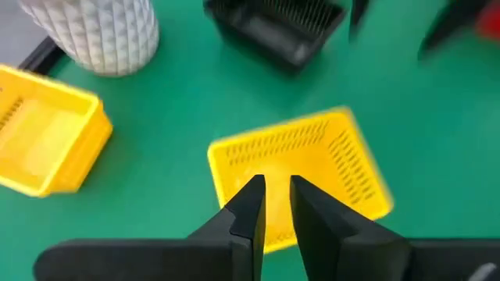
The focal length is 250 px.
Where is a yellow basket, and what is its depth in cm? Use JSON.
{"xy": [56, 128], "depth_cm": 32.3}
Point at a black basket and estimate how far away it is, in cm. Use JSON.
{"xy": [287, 26], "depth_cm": 38.8}
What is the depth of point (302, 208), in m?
0.08
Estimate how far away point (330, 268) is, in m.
0.06
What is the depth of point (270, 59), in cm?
34.8
